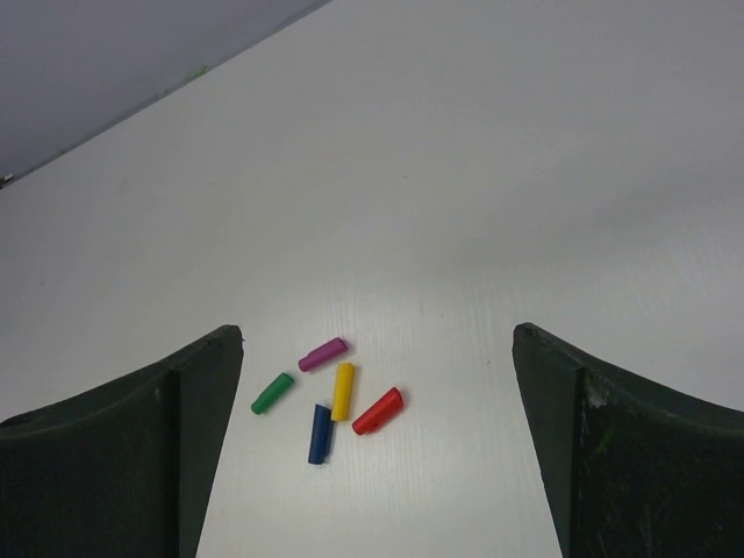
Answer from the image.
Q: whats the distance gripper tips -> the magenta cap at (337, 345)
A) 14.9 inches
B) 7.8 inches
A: B
